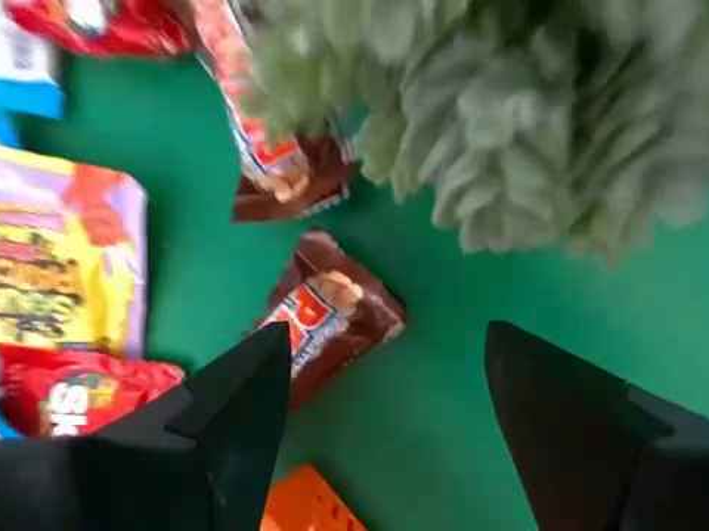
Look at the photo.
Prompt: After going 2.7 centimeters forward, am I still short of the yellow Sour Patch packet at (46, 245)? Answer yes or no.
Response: Yes

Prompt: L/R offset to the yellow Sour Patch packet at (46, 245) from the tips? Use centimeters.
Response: 11.7 to the left

